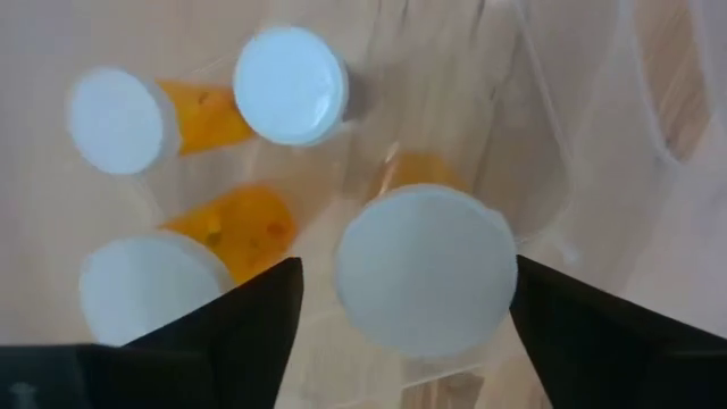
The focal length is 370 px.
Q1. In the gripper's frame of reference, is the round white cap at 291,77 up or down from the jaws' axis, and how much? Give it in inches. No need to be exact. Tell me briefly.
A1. About 2 inches up.

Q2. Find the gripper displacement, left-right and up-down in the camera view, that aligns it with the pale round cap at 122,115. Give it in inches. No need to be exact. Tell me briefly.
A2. The offset is 3 inches to the left and 2 inches up.

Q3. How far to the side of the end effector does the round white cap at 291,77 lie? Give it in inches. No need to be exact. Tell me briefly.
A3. Roughly 1 inch to the left for the round white cap at 291,77.

